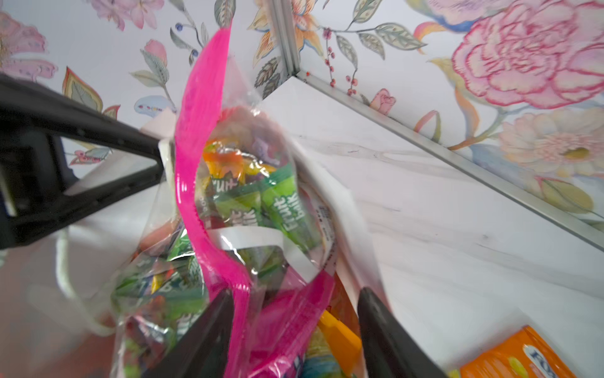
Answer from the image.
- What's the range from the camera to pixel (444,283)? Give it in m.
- 0.30 m
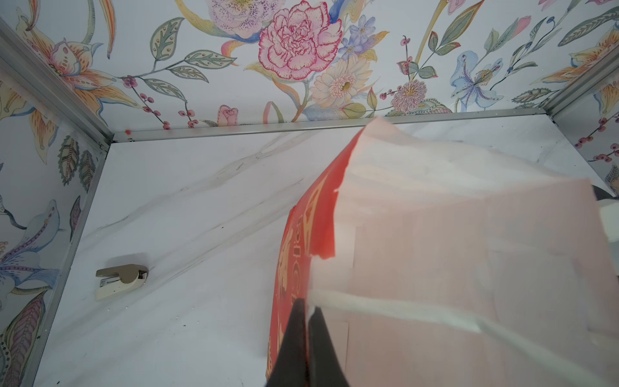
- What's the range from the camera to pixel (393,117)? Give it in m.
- 0.58 m
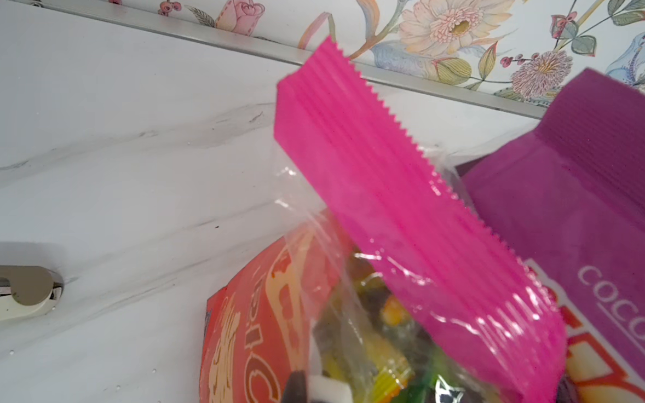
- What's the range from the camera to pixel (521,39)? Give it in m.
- 0.50 m
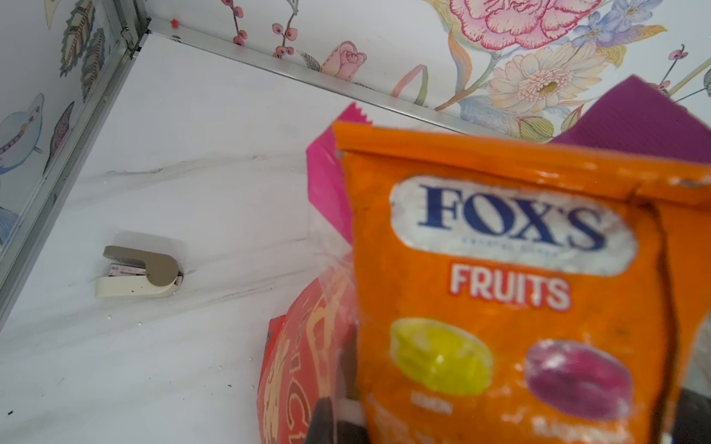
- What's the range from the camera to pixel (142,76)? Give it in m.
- 0.38 m
